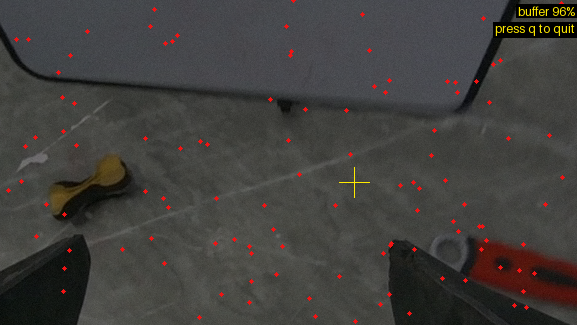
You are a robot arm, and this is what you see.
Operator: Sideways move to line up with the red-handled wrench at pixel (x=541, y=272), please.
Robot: Just about 22.4 centimeters right.
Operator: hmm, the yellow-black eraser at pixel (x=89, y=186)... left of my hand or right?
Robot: The yellow-black eraser at pixel (x=89, y=186)? left.
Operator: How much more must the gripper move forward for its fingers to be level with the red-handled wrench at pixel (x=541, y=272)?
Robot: About 12.9 centimeters.
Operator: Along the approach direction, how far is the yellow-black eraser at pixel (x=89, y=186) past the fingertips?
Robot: That'd be 21.3 centimeters.
